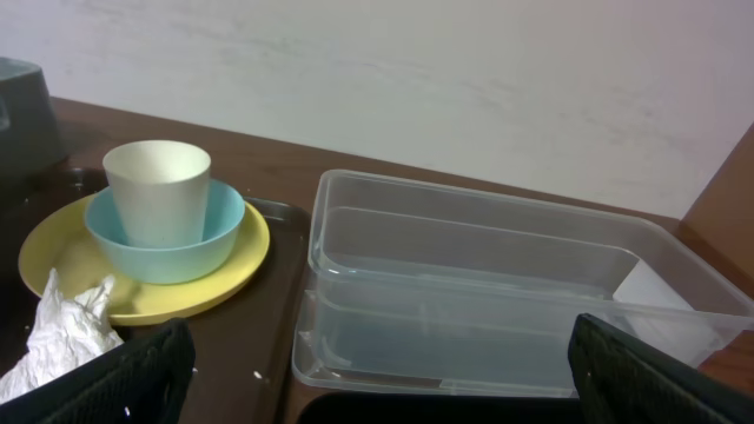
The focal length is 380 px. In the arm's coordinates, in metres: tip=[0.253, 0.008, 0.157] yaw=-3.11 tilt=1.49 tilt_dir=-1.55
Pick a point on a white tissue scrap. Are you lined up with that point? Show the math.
White tissue scrap: at (72, 337)
Going straight down, the gripper lands: below the picture
Gap right in the picture ≈ -0.157 m
Gap up in the picture ≈ 0.088 m
Picture right, in the arm's axes = (cos(yaw), sin(yaw)) = (cos(-3.11), sin(-3.11)) = (-1.000, -0.032)
Picture up, in the arm's axes = (-sin(yaw), cos(yaw)) = (0.032, -1.000)
Move = gap right × picture right + gap up × picture up = -0.157 × (-1.000, -0.032) + 0.088 × (0.032, -1.000) = (0.160, -0.083) m
New position = tip + move = (0.253, 0.008) + (0.160, -0.083) = (0.413, -0.075) m
Length of the move = √(0.160² + (-0.083)²) = 0.180 m
Lined up (within 0.02 m)? 0.180 ≥ 0.02, so no
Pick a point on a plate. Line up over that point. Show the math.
Plate: at (59, 247)
Going straight down, the gripper lands: below the picture
Gap right in the picture ≈ -0.235 m
Gap up in the picture ≈ 0.183 m
Picture right, in the arm's axes = (cos(yaw), sin(yaw)) = (cos(-3.11), sin(-3.11)) = (-1.000, -0.032)
Picture up, in the arm's axes = (-sin(yaw), cos(yaw)) = (0.032, -1.000)
Move = gap right × picture right + gap up × picture up = -0.235 × (-1.000, -0.032) + 0.183 × (0.032, -1.000) = (0.241, -0.175) m
New position = tip + move = (0.253, 0.008) + (0.241, -0.175) = (0.494, -0.167) m
Length of the move = √(0.241² + (-0.175)²) = 0.298 m
Already lined up (within 0.02 m)? 0.298 ≥ 0.02, so no
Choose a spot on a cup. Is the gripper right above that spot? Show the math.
Cup: at (156, 169)
Going straight down, the gripper lands: below the picture
Gap right in the picture ≈ -0.173 m
Gap up in the picture ≈ 0.224 m
Picture right, in the arm's axes = (cos(yaw), sin(yaw)) = (cos(-3.11), sin(-3.11)) = (-1.000, -0.032)
Picture up, in the arm's axes = (-sin(yaw), cos(yaw)) = (0.032, -1.000)
Move = gap right × picture right + gap up × picture up = -0.173 × (-1.000, -0.032) + 0.224 × (0.032, -1.000) = (0.180, -0.218) m
New position = tip + move = (0.253, 0.008) + (0.180, -0.218) = (0.433, -0.210) m
Length of the move = √(0.180² + (-0.218)²) = 0.283 m
Lined up (within 0.02 m)? 0.283 ≥ 0.02, so no
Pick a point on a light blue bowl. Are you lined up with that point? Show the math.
Light blue bowl: at (179, 264)
Going straight down, the gripper lands: below the picture
Gap right in the picture ≈ -0.132 m
Gap up in the picture ≈ 0.166 m
Picture right, in the arm's axes = (cos(yaw), sin(yaw)) = (cos(-3.11), sin(-3.11)) = (-1.000, -0.032)
Picture up, in the arm's axes = (-sin(yaw), cos(yaw)) = (0.032, -1.000)
Move = gap right × picture right + gap up × picture up = -0.132 × (-1.000, -0.032) + 0.166 × (0.032, -1.000) = (0.137, -0.162) m
New position = tip + move = (0.253, 0.008) + (0.137, -0.162) = (0.390, -0.154) m
Length of the move = √(0.137² + (-0.162)²) = 0.212 m
Lined up (within 0.02 m)? 0.212 ≥ 0.02, so no
